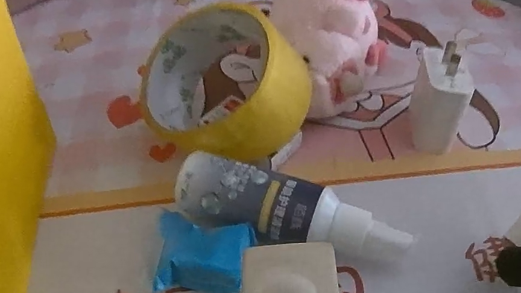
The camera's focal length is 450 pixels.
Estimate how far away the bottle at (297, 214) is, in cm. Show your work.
True span ≈ 11.7 cm
Edges: (176, 181), (409, 246)
Span in pixels = sqrt((409 - 176)^2 + (246 - 181)^2) = 242 px
Depth = focal length * true span / span in pixels = 450 * 11.7 / 242 = 21.8 cm
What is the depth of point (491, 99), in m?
0.31
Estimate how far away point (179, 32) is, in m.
0.24
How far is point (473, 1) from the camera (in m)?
0.41
